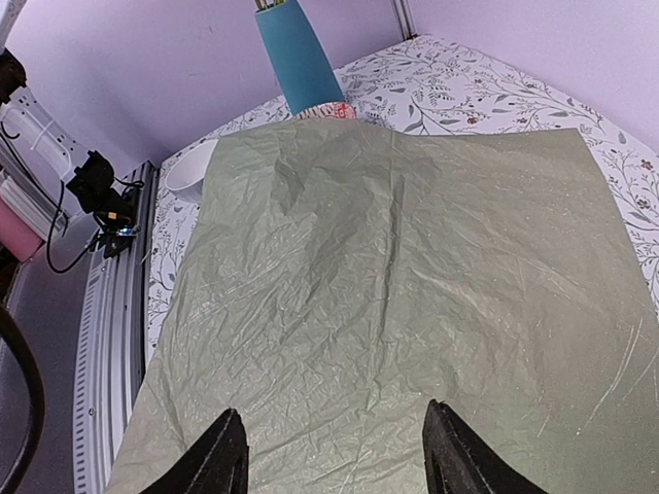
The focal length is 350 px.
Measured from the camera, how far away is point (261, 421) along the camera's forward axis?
28.8 centimetres

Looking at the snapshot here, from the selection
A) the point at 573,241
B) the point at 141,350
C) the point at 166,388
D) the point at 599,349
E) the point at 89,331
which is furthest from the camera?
the point at 89,331

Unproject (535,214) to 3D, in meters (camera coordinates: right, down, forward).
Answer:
(0.215, -0.033, 0.326)

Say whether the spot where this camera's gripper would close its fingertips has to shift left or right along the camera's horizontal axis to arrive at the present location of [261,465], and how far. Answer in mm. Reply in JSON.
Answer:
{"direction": "left", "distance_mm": 63}

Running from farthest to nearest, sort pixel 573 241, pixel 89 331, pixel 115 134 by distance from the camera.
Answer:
1. pixel 115 134
2. pixel 89 331
3. pixel 573 241

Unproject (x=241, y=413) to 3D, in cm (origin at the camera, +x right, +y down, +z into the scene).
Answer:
(-8.5, 15.8, 29.9)

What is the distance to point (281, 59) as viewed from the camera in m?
0.499

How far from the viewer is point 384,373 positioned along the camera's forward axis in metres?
0.282

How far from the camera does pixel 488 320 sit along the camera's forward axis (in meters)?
0.278

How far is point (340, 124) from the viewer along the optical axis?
0.438m

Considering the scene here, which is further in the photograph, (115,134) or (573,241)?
(115,134)

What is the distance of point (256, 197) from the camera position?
41.4cm

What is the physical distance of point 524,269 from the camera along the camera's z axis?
29.5 centimetres

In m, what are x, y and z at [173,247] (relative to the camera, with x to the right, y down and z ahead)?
(-0.243, 0.003, 0.503)

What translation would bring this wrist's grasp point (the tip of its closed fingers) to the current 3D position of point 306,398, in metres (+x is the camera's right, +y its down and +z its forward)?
(-0.024, 0.083, 0.196)

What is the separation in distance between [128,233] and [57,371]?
0.907ft

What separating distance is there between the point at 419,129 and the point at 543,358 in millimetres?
358

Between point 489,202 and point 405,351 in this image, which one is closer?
point 405,351

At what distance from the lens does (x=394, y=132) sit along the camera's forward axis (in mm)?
451

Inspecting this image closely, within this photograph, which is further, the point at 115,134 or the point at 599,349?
the point at 115,134

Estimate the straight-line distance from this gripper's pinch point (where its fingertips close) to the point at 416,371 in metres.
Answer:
0.198

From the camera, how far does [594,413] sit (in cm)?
19.3

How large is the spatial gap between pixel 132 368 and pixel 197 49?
2.120 feet

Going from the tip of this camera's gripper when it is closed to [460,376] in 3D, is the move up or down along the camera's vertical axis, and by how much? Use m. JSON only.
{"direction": "down", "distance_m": 0.052}

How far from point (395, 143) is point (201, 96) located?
51.9cm

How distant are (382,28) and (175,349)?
82.2 cm

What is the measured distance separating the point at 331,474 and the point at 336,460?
0.013 meters
